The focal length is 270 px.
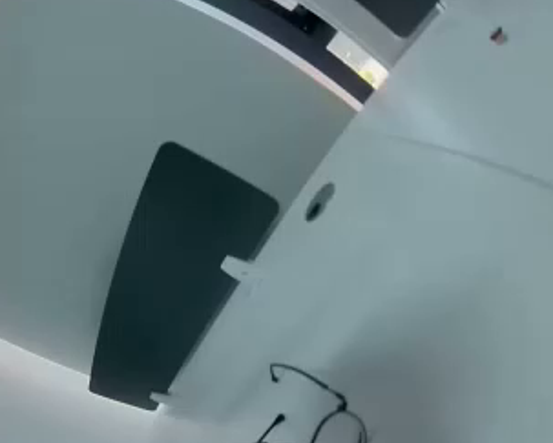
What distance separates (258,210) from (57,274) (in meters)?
0.65

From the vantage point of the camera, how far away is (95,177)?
2.108 ft

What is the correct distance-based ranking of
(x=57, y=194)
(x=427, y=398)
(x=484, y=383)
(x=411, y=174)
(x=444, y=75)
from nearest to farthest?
(x=484, y=383), (x=427, y=398), (x=411, y=174), (x=444, y=75), (x=57, y=194)

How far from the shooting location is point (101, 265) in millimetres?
698

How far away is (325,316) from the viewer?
0.837 ft

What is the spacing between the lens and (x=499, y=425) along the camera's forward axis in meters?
0.08

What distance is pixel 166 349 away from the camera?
23.68 inches

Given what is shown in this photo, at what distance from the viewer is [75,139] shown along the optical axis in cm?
61.1

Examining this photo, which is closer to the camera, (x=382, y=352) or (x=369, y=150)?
(x=382, y=352)

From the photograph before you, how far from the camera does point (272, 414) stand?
0.23 metres

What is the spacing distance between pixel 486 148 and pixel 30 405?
128.0cm

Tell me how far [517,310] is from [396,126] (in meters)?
0.28

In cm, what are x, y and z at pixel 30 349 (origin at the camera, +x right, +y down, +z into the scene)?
(-91.1, 39.4, 72.2)

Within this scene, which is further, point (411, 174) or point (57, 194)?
point (57, 194)

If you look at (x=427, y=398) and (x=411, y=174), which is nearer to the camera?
(x=427, y=398)

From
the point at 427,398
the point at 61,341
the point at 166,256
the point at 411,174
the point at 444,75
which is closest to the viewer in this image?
the point at 427,398

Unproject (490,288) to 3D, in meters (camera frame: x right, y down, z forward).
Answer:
(0.122, 0.031, 0.131)

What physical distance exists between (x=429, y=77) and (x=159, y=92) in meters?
0.55

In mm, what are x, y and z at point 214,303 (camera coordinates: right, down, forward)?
(-140, 178, 582)

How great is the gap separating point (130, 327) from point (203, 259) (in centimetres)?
25.6

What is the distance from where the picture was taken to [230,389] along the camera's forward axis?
1.135ft

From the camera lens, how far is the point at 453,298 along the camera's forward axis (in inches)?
5.87

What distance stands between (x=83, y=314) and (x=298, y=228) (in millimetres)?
748
